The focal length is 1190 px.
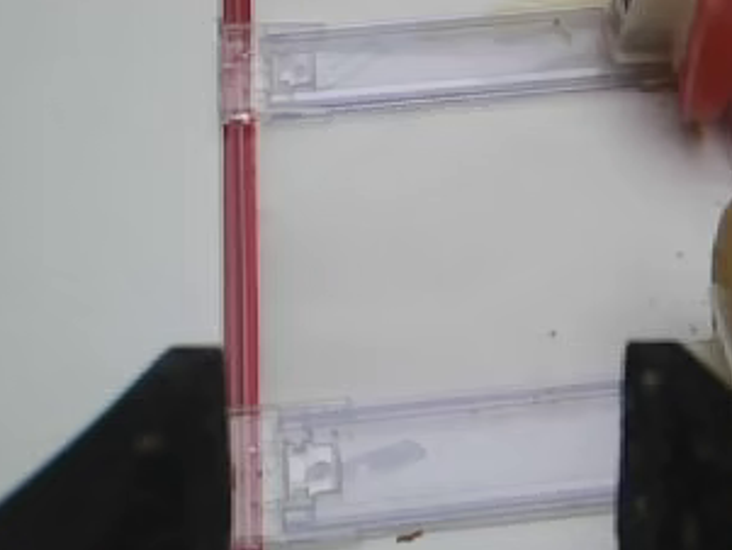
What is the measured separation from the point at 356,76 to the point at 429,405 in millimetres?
120

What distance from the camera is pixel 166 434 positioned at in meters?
0.098

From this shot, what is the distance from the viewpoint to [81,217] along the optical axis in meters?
0.381

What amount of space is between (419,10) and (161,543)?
33.9 centimetres

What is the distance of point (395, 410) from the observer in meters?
0.346

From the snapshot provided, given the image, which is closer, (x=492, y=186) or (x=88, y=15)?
(x=492, y=186)

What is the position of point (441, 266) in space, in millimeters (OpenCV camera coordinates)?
(23, -3, 367)

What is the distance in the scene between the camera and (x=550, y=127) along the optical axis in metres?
0.389

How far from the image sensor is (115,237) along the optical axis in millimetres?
377

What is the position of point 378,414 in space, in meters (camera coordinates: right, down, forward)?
(0.004, 0.040, 0.346)

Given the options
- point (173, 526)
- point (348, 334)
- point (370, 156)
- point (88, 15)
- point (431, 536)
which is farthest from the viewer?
point (88, 15)

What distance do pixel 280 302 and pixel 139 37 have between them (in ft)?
0.382

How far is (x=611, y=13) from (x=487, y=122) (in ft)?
0.188

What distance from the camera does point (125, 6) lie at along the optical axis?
0.421m

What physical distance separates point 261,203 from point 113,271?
0.050 meters

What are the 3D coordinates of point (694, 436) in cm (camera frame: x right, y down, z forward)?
(2.6, 1.3, 9.6)

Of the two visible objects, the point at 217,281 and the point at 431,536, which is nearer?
the point at 431,536

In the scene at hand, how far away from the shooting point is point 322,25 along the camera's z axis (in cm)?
41.3

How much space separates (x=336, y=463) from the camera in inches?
13.40

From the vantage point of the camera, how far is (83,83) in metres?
0.406

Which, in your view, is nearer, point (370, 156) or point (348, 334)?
point (348, 334)

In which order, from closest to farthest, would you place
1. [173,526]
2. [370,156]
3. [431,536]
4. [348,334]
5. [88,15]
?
[173,526]
[431,536]
[348,334]
[370,156]
[88,15]

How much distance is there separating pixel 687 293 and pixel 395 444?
0.327 feet
